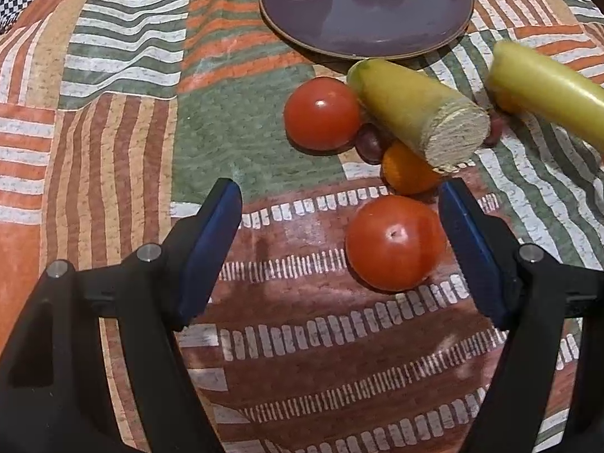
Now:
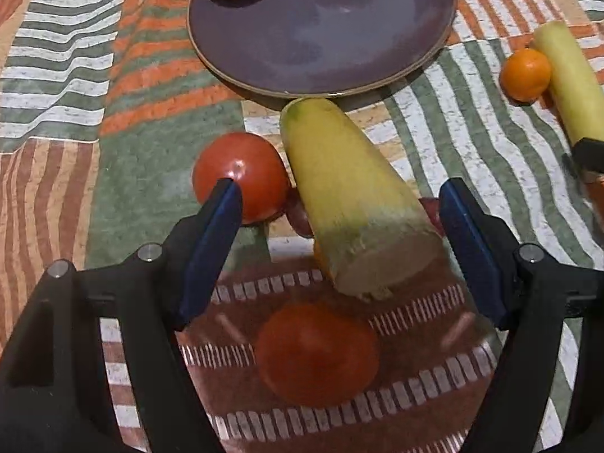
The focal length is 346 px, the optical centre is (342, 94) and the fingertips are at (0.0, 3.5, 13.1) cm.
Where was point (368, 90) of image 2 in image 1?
[411, 56]
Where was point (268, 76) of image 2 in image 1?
[336, 45]
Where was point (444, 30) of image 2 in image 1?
[465, 21]
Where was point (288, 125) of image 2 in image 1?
[360, 74]
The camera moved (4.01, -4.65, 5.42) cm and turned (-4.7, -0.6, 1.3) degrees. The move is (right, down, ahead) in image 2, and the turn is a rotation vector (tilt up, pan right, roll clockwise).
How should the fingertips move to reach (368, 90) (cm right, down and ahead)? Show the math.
In image 1: (411, 56)
Lens distortion: small
Without the rotation = (411, 56) rotated by (4.7, 0.6, -1.3) degrees = (414, 25)
Shift in y = 25 - 90 = -65 px
Pixels from centre = 25 - 94 = -69 px
Depth = (focal length * move down - pixels from centre * move ahead) / shift = (346 * (-4.65) - (-69) * 5.42) / (-65) = (-1608.9 - (-373.98)) / (-65) = -1234.92 / (-65) = 19.0 cm
Right of the camera = (x - centre x) * depth / focal length = (368 - 342) * 19.0 / 346 = 1.4 cm
Down from the camera = (y - centre y) * depth / focal length = (90 - 94) * 19.0 / 346 = -0.2 cm
Offset = (right, down, depth) - fingertips = (1.4, -0.2, 19.0) - (0.0, 3.5, 13.1) = (1.4, -3.7, 5.9) cm
Between the fingers? no
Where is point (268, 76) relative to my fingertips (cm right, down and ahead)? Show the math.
In image 1: (336, 45)
Lens distortion: small
Without the rotation = (336, 45) rotated by (4.7, 0.6, -1.3) degrees = (338, 16)
Shift in x = 338 - 268 = 70 px
Pixels from centre = 338 - 342 = -4 px
Depth = (focal length * move right - pixels from centre * move ahead) / shift = (346 * 4.01 - (-4) * 5.42) / 70 = (1387.46 - (-21.68)) / 70 = 1409.14 / 70 = 20.1 cm
Right of the camera = (x - centre x) * depth / focal length = (268 - 342) * 20.1 / 346 = -4.3 cm
Down from the camera = (y - centre y) * depth / focal length = (76 - 94) * 20.1 / 346 = -1.0 cm
Offset = (right, down, depth) - fingertips = (-4.3, -1.0, 20.1) - (0.0, 3.5, 13.1) = (-4.3, -4.5, 7.0) cm
Between the fingers? no
